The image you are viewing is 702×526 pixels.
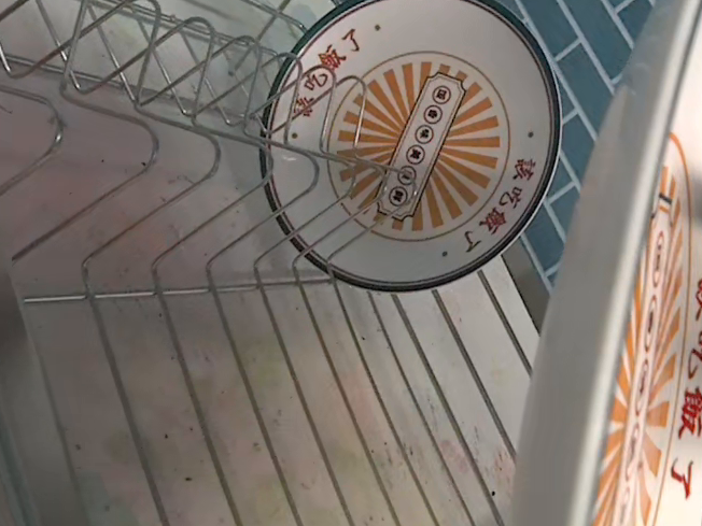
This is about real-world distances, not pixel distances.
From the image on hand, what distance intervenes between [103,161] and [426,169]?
0.557ft

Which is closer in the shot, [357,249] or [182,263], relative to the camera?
[182,263]

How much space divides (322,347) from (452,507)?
0.121 meters

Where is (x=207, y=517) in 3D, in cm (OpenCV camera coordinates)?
(-5.4, 9.6, 32.4)

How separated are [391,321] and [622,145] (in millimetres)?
428

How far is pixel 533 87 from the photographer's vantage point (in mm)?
406

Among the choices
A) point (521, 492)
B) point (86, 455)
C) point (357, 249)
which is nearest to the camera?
point (521, 492)

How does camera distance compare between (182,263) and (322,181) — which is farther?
(322,181)

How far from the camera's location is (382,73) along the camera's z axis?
43.4 centimetres

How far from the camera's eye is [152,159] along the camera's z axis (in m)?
0.400

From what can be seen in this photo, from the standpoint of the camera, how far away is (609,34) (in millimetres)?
716

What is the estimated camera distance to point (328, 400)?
41.6 centimetres

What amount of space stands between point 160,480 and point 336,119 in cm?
21.1

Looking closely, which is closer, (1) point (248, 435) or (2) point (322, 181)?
(1) point (248, 435)

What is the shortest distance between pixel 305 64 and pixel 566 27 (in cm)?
42.6

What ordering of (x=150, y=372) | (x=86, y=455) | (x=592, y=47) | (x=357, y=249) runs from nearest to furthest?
(x=86, y=455) < (x=150, y=372) < (x=357, y=249) < (x=592, y=47)

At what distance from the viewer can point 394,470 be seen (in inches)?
16.70

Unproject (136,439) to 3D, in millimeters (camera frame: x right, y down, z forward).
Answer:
(-79, 63, 313)

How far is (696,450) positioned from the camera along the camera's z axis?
18.4cm

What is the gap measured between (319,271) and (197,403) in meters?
0.145

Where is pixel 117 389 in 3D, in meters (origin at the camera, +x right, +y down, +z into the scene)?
(-0.088, 0.046, 0.320)

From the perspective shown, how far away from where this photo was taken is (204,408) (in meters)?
0.350

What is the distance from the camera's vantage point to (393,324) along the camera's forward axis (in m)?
0.502
